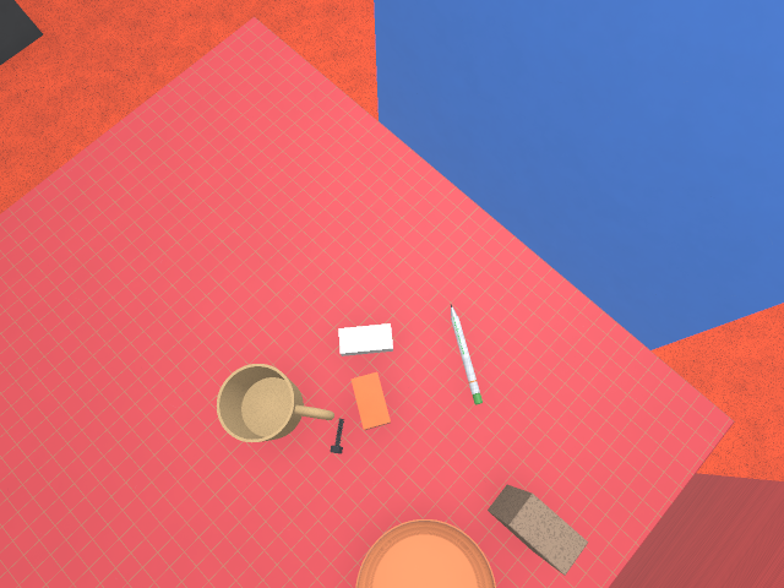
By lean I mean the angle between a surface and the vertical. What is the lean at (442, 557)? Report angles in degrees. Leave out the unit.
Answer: 90
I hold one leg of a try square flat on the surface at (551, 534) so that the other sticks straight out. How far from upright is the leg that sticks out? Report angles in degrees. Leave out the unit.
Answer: 0
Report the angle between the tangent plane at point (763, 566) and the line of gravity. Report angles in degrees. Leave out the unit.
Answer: 0
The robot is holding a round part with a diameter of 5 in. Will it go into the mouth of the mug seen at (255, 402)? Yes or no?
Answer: No
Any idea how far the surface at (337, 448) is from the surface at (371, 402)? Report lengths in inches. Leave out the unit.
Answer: 3
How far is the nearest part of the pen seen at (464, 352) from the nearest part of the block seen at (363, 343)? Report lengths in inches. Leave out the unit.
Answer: 3
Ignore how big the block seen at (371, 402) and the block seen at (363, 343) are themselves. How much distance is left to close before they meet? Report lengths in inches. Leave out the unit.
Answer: 1
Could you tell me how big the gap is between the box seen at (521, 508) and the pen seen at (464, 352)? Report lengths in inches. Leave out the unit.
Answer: 4
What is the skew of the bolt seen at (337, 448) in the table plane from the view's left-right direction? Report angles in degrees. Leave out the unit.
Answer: 82
